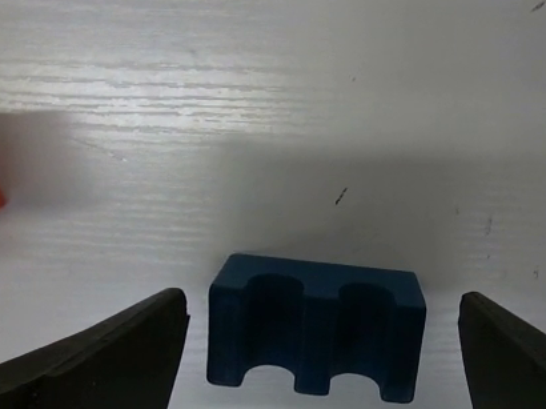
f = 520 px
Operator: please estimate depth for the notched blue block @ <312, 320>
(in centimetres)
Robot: Approximately 14.1 cm.
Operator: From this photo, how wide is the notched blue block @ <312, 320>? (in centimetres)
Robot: About 3.9 cm.
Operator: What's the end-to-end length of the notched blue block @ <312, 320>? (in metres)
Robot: Roughly 0.058 m at its longest.
